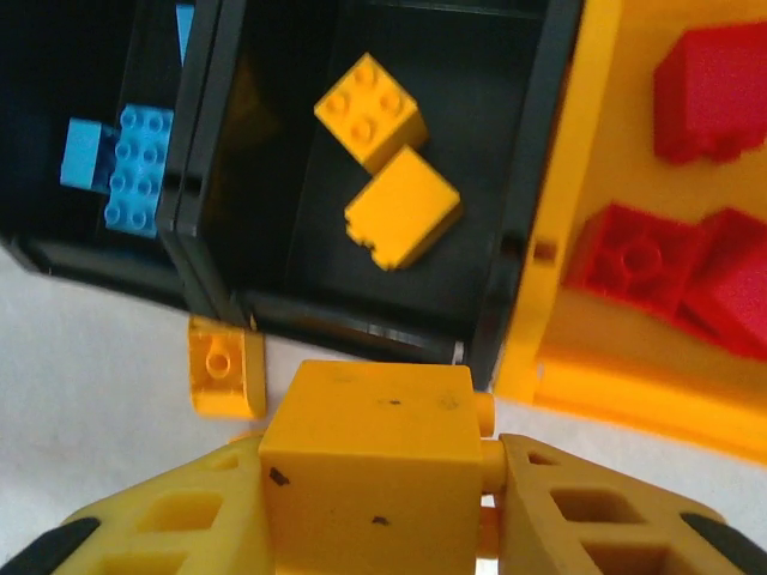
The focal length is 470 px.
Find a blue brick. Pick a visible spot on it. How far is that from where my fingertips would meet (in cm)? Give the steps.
Where the fingertips would meet: at (385, 466), depth ~ 9.3 cm
Blue brick: at (89, 152), depth ~ 23.0 cm
Ahead = object depth - fingertip depth = 23.0 - 9.3 = 13.7 cm
Right of the fingertips ~ -14.4 cm
Down from the fingertips ~ -10.2 cm
Straight-line distance = sqrt(ahead**2 + right**2 + down**2) = sqrt(13.7**2 + (-14.4)**2 + (-10.2)**2) = 22.3 cm
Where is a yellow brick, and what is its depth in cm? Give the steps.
Position in the image: (368, 113)
Edges: (338, 82), (402, 146)
Apparent size = sqrt((402 - 338)**2 + (146 - 82)**2) = 91 px
Physical size ~ 3.6 cm
Distance from the camera = focal length * physical size / apparent size = 470 * 3.6 / 91 = 18.6 cm
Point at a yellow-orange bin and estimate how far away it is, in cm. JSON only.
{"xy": [557, 328], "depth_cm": 20.9}
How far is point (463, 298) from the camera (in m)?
0.218
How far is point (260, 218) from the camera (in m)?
0.203
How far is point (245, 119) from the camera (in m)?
0.175
